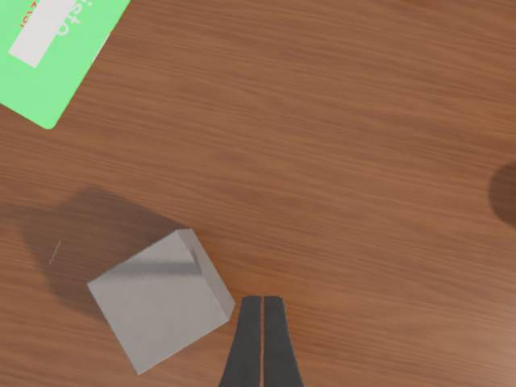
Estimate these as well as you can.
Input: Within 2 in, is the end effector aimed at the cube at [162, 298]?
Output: yep
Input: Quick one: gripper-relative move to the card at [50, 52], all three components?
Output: 3.8 in left, 2.6 in up and 3.7 in forward
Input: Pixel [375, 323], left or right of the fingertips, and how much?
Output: 1.9 in right
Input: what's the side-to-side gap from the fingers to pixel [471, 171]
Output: 3.6 in right
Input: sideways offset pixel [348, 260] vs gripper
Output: 1.5 in right
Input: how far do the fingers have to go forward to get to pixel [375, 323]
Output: approx. 1.5 in
